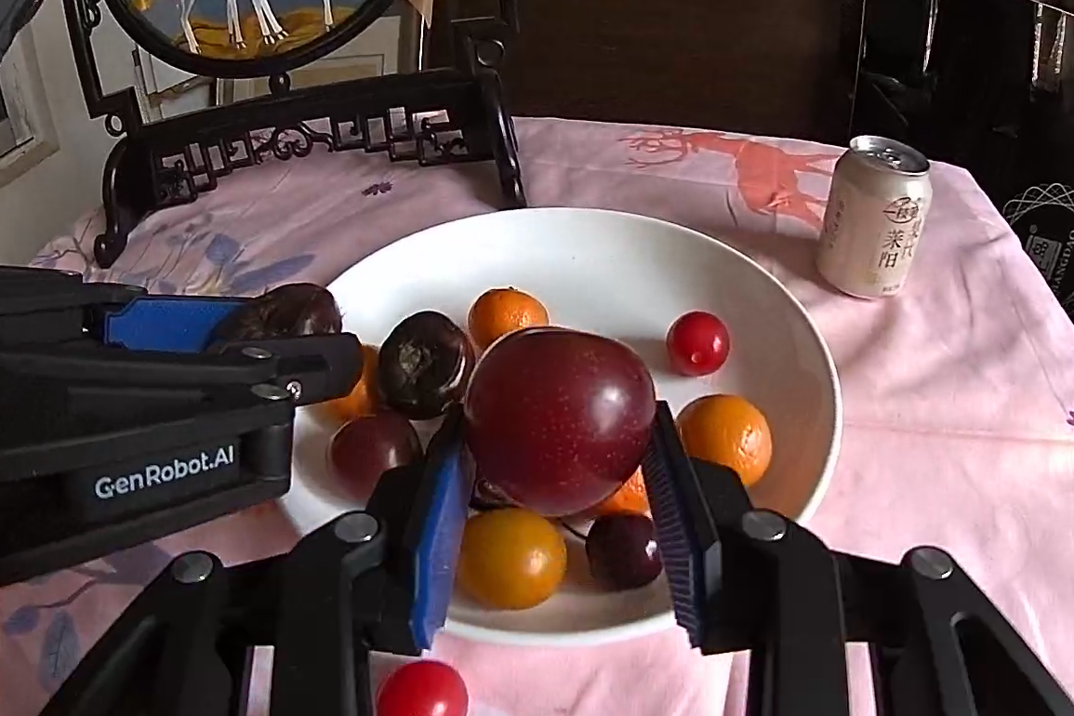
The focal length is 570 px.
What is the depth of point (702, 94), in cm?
103.3
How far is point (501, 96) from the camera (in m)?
0.439
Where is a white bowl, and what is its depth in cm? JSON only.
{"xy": [608, 273], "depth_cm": 33.4}
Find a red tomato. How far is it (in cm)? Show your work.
Position in the image: (696, 340)
Edge pixels: (697, 311), (697, 375)
Size in the image = 375 - 311 = 64 px
Actual size: about 3.0 cm
Depth = focal length * actual size / size in the image = 570 * 3.0 / 64 = 26.7 cm
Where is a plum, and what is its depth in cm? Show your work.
Position in the image: (557, 404)
Edge pixels: (465, 398), (647, 444)
Size in the image = sqrt((647 - 465)^2 + (444 - 398)^2) = 188 px
Actual size: about 3.5 cm
Depth = focal length * actual size / size in the image = 570 * 3.5 / 188 = 10.6 cm
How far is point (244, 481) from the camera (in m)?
0.076
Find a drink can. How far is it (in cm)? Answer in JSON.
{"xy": [882, 180], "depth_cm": 28.8}
